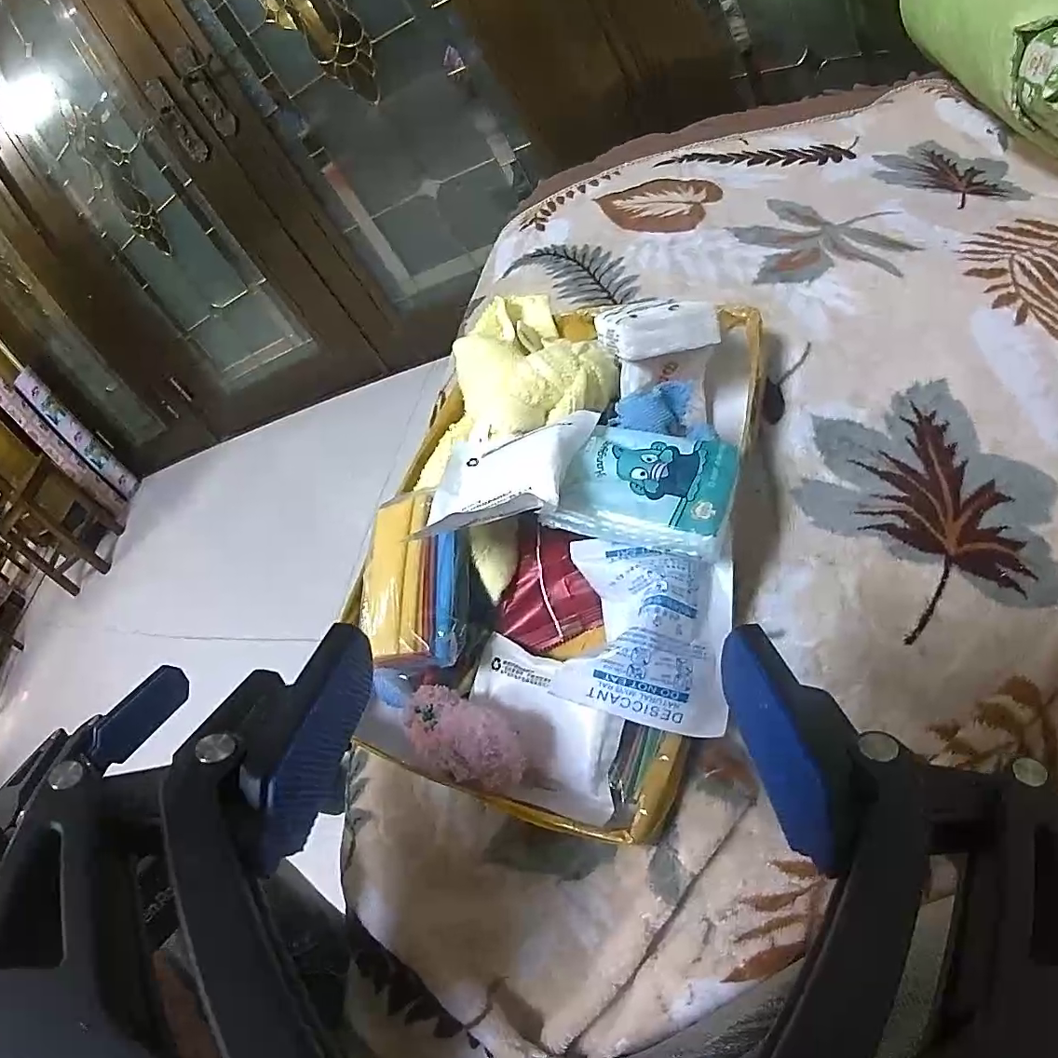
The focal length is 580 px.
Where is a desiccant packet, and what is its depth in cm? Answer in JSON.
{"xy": [654, 673], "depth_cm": 19.3}
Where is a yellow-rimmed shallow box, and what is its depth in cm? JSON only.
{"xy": [737, 367], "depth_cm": 29.8}
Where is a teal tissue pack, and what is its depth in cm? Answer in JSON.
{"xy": [654, 489], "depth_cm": 22.5}
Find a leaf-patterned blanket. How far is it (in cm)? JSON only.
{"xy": [1016, 522], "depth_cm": 20.2}
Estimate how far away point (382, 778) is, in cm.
27.5
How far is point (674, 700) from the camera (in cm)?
19.1
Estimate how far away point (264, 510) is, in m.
1.354
